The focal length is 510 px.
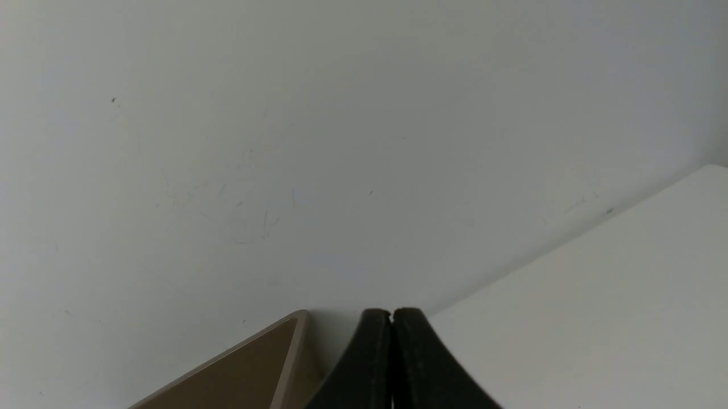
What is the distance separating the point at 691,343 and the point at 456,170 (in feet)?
0.95

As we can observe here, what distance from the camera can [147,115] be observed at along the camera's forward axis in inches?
22.27

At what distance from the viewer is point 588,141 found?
1.882ft

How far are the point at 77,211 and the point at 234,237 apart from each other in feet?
0.59

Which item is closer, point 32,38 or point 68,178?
point 32,38

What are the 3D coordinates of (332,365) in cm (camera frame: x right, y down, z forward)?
(-5.4, 19.3, 65.5)

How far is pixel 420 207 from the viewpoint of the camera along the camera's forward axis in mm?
595

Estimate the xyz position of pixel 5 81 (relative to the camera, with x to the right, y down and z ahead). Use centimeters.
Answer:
(-39.4, -14.2, 55.1)

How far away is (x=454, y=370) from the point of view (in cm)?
8.7

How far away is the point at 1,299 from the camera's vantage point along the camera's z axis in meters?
0.62

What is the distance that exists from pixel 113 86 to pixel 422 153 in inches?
13.43

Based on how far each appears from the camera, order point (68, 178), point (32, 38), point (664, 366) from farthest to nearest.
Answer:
1. point (68, 178)
2. point (32, 38)
3. point (664, 366)

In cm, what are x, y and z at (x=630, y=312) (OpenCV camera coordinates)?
(21.4, 8.3, 43.5)

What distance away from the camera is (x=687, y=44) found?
544 mm

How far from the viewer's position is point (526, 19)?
21.15 inches

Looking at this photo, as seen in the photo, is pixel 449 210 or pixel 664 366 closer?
pixel 664 366

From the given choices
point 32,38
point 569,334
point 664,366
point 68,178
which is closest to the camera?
point 664,366

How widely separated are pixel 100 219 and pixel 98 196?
0.03 metres

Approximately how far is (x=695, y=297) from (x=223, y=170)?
18.62 inches

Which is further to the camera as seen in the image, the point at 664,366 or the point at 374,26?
the point at 374,26

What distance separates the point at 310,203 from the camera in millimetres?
595

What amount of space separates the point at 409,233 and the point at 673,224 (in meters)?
0.27

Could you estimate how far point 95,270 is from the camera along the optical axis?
61.7 centimetres
